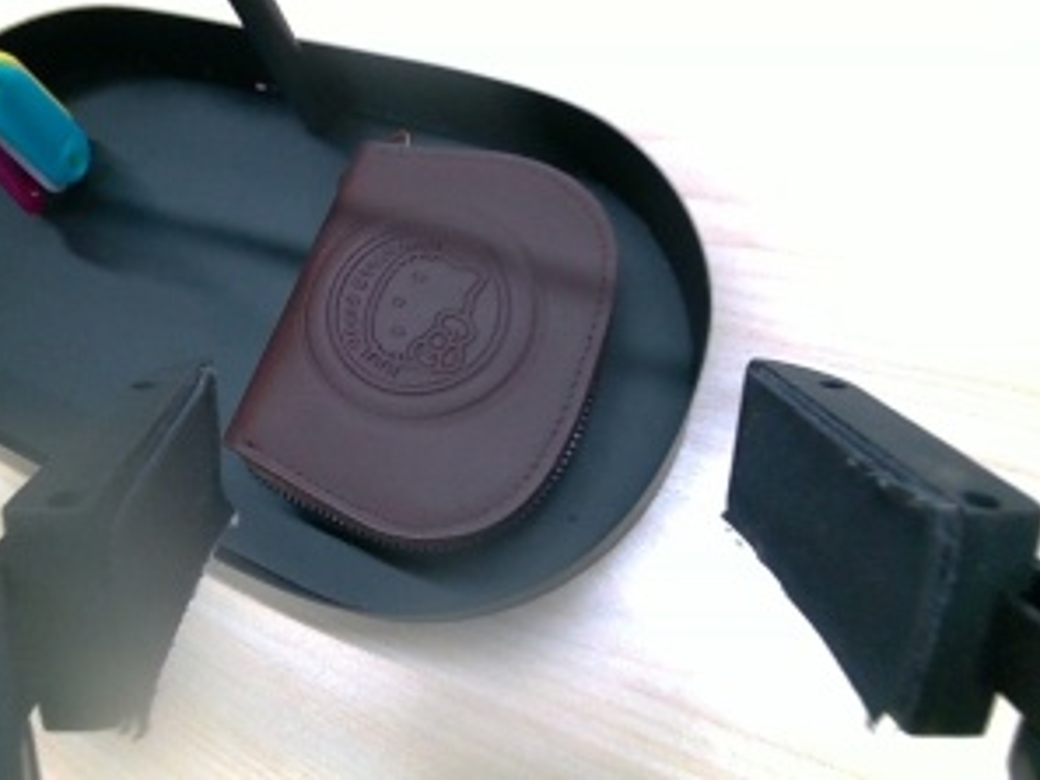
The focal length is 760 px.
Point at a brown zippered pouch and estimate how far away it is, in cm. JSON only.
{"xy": [418, 396], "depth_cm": 19.1}
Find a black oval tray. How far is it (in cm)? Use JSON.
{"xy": [5, 309], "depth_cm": 26.8}
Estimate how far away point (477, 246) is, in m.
0.200
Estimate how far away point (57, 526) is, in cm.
6.7
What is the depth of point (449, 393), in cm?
19.0
